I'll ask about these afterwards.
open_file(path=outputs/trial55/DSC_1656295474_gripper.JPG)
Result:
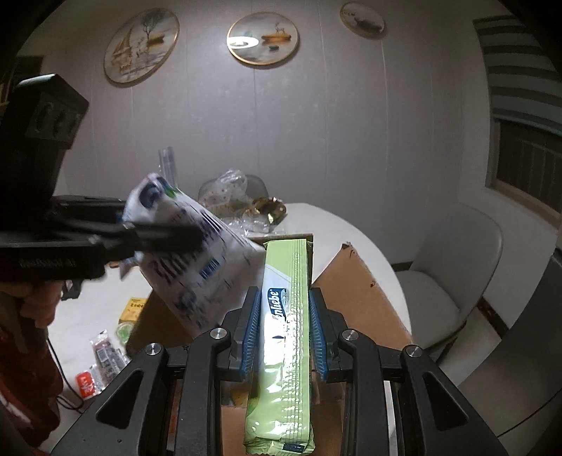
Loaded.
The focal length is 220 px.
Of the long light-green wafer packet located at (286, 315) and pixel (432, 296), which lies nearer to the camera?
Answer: the long light-green wafer packet located at (286, 315)
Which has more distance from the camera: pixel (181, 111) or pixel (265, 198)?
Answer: pixel (181, 111)
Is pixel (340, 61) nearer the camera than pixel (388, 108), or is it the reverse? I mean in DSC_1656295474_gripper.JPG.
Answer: pixel (340, 61)
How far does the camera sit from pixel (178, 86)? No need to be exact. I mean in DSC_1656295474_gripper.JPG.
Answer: ~928 mm
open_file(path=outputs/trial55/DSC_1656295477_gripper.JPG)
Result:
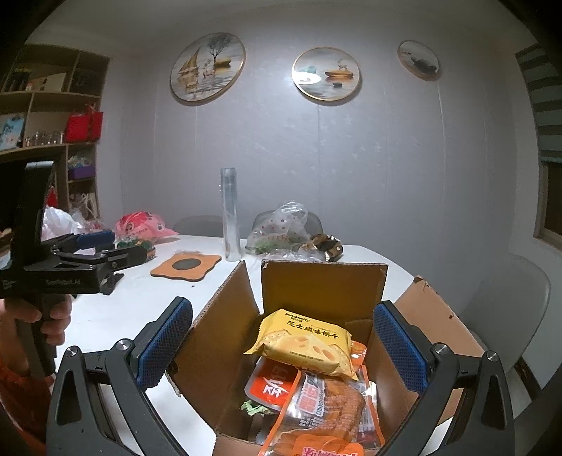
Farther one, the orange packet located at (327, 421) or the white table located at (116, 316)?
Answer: the white table
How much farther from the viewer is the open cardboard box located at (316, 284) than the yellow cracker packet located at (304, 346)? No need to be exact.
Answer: ~51 mm
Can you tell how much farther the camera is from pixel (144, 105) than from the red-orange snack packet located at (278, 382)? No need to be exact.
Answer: ~1047 mm
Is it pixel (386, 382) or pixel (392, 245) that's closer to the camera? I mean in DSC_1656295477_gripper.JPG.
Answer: pixel (386, 382)
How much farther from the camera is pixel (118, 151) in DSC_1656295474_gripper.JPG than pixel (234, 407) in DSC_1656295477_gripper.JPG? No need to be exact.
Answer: 913 mm
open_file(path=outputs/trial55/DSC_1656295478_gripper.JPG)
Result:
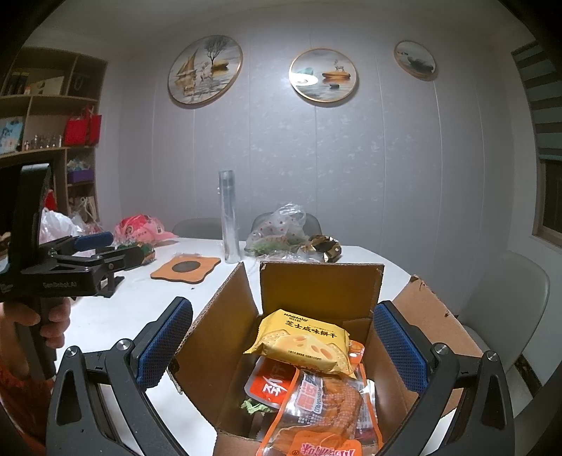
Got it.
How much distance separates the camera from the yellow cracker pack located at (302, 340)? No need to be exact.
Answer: ~171 mm
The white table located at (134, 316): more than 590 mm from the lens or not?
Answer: no
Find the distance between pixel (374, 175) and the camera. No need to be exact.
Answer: ~1122 mm
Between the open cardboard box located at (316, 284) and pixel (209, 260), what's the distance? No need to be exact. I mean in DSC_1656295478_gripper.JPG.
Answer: ~551 mm
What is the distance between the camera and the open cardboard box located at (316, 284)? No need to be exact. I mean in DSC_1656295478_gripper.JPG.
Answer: ~214 mm
